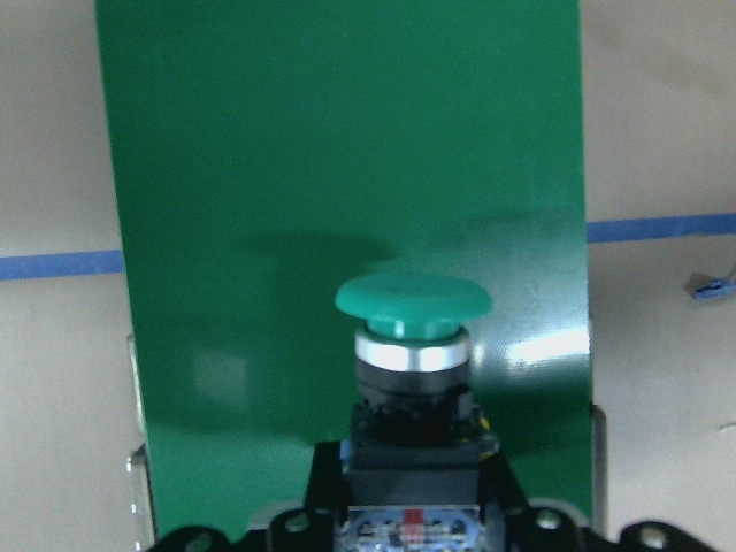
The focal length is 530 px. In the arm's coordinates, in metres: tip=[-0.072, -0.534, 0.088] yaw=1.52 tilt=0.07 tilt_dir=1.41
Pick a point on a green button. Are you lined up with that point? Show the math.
Green button: at (403, 305)
Going straight down, the gripper lands at: (412, 469)
Gap right in the picture ~ -0.006 m
Gap up in the picture ~ 0.054 m
Picture right, in the arm's axes = (cos(yaw), sin(yaw)) = (cos(1.52), sin(1.52)) = (0.051, 0.999)
Picture up, in the arm's axes = (-sin(yaw), cos(yaw)) = (-0.999, 0.051)
Move = gap right * picture right + gap up * picture up = -0.006 * (0.051, 0.999) + 0.054 * (-0.999, 0.051) = (-0.054, -0.003) m
Target = tip + move = (-0.072, -0.534) + (-0.054, -0.003) = (-0.126, -0.537) m
Length of the move = sqrt((-0.054)**2 + (-0.003)**2) = 0.054 m
Lined up (within 0.02 m)? 0.054 >= 0.02, so no
